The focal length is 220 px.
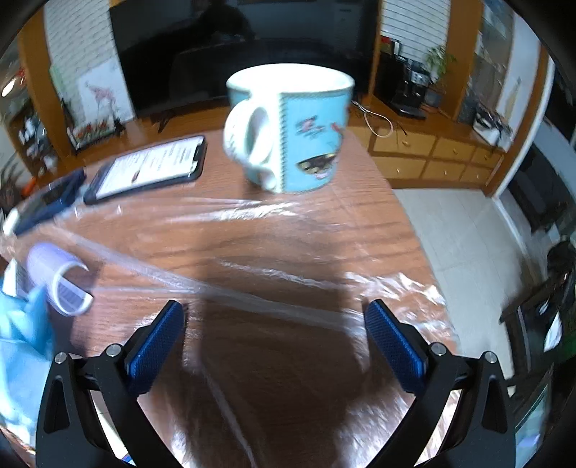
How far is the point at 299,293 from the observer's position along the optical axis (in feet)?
0.400

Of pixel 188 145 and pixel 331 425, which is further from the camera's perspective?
pixel 188 145

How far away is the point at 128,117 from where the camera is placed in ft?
3.529

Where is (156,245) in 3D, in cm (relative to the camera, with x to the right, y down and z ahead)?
(-8.6, 0.2, 14.3)

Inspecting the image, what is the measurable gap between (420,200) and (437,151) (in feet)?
1.174

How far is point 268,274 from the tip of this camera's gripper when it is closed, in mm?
19

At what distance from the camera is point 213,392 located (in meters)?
0.091

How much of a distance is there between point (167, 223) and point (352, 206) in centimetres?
14.0

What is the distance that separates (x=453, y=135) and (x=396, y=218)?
1.469m

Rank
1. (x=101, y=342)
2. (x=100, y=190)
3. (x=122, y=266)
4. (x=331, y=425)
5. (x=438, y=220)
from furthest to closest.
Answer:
(x=438, y=220), (x=100, y=190), (x=122, y=266), (x=101, y=342), (x=331, y=425)

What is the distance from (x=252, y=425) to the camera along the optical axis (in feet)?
0.268

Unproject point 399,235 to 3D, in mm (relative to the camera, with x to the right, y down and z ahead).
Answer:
(88, -5, 142)

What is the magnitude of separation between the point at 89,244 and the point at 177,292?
0.374ft

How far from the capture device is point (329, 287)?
0.404 ft

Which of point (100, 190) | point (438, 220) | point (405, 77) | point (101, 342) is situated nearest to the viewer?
point (101, 342)

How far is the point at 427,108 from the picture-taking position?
103.2 centimetres

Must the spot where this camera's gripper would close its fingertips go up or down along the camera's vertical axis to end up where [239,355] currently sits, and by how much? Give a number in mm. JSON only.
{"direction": "down", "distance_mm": 22}

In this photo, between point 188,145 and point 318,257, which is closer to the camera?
point 318,257

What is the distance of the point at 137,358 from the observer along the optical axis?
0.061 metres

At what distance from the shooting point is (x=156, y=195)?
0.171 metres

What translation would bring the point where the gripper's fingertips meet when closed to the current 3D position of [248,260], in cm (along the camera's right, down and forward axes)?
(-1.8, -2.5, 0.5)

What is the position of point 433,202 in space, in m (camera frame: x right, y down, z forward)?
(1.072, -0.272, 1.220)

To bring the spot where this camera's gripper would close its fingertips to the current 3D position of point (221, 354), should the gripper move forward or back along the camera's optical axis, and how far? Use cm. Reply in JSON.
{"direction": "back", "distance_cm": 2.6}

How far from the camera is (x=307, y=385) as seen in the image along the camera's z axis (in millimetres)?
94

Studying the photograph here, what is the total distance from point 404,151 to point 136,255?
53.09 inches

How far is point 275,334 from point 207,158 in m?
0.168

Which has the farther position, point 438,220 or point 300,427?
point 438,220
